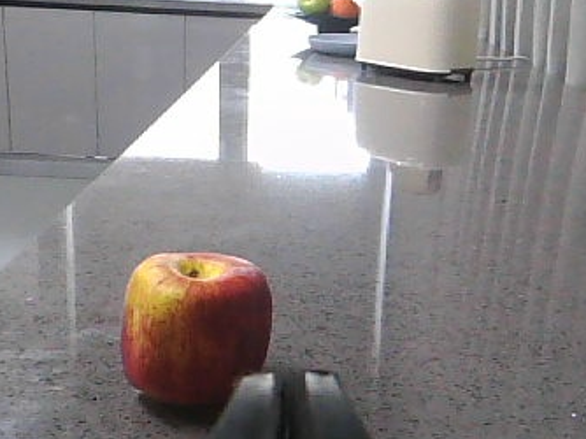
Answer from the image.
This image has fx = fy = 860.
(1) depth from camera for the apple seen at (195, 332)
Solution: 38.2 cm
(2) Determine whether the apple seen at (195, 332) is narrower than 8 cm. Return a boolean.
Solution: True
